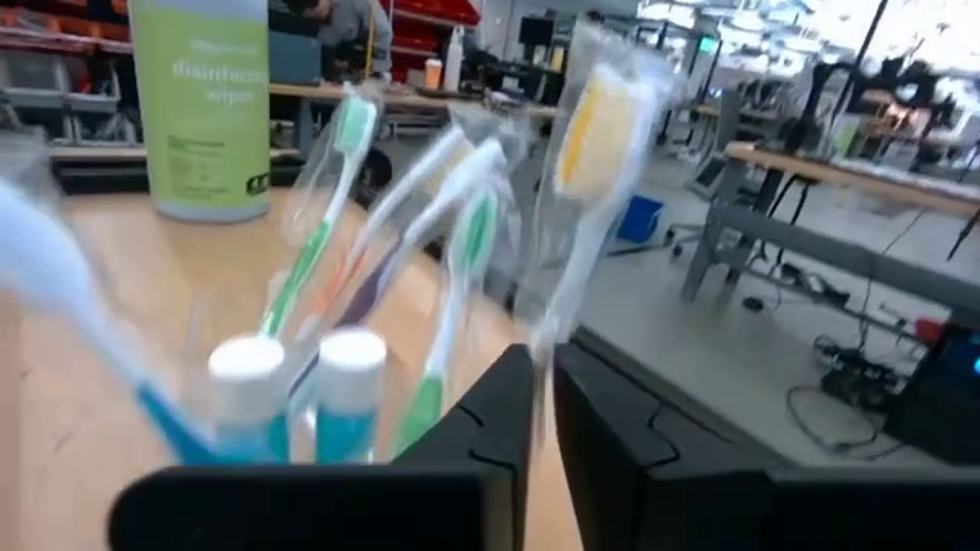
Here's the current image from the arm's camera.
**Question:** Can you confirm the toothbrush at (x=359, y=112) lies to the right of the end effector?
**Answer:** No.

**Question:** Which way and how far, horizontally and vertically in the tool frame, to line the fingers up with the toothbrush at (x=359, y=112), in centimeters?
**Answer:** 7.6 cm to the left; 4.7 cm up.

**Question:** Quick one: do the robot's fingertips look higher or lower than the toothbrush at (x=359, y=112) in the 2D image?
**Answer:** Lower.

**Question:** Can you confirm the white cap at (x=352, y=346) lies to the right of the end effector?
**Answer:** No.

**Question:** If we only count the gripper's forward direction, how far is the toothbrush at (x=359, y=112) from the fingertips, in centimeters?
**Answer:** Roughly 16.1 cm.

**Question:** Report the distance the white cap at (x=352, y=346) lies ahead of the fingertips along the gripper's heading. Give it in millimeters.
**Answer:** Roughly 53 mm.

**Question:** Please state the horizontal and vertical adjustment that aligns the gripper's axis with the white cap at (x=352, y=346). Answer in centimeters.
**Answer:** 5.8 cm to the left; 2.5 cm down.

